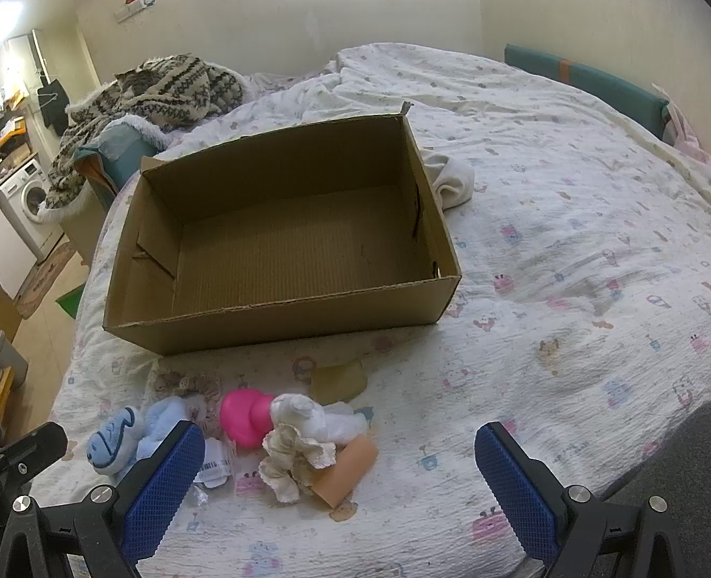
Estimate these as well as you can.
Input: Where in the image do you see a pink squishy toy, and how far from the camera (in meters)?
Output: x=246, y=415, 0.22 m
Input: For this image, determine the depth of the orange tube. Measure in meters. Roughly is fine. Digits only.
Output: 0.19
